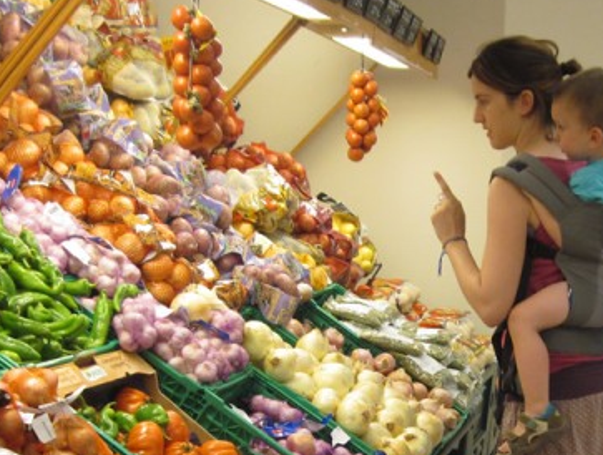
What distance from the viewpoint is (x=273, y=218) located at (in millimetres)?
5229

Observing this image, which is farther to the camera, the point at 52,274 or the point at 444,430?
the point at 444,430

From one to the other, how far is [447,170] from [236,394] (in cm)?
423

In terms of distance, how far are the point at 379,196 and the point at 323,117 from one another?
30.5 inches

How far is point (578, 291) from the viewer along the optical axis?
2.91 meters

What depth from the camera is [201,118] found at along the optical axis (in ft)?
13.2

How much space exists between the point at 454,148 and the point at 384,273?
112 cm

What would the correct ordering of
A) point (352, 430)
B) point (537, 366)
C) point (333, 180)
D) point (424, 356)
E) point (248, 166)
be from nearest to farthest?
point (537, 366)
point (352, 430)
point (424, 356)
point (248, 166)
point (333, 180)

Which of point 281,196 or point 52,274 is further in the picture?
point 281,196

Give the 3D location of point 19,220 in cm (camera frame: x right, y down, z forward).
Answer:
(-108, -3, 363)

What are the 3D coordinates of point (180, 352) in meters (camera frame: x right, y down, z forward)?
(-0.43, 0.44, 3.43)

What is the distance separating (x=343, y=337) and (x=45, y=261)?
5.56 feet

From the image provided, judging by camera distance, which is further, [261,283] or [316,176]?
[316,176]

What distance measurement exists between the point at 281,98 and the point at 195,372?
15.5 feet

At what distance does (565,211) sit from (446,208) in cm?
45

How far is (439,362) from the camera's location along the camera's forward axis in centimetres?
487

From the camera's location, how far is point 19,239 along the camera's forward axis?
3.42m

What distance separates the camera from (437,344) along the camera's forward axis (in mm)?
5056

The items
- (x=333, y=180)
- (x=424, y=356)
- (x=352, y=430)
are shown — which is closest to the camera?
(x=352, y=430)

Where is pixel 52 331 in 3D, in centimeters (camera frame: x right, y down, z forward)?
(-80, 34, 309)

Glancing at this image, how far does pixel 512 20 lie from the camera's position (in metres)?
7.29

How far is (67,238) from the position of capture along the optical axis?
12.2ft

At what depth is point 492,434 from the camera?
576cm
